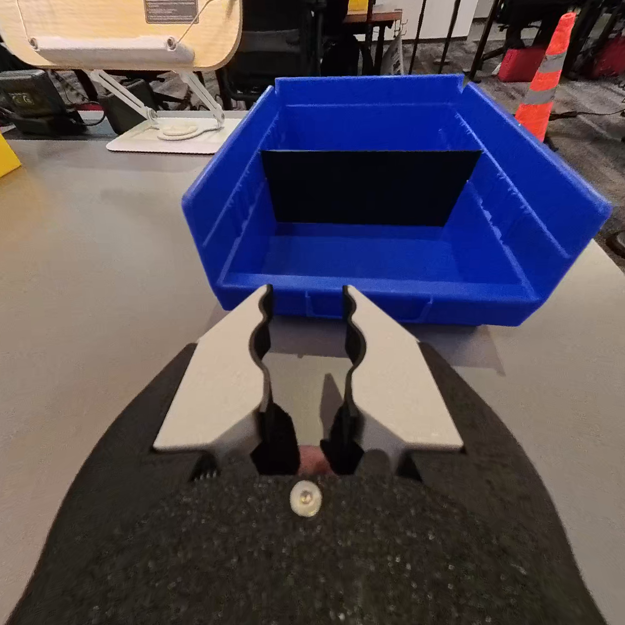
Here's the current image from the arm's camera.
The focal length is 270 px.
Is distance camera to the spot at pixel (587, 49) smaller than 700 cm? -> Yep
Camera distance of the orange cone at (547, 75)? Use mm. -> 1199 mm
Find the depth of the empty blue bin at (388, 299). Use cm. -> 16.8 cm
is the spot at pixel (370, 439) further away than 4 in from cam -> Nope
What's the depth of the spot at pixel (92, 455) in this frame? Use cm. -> 6.0 cm
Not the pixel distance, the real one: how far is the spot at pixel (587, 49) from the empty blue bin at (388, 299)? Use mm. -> 5157 mm
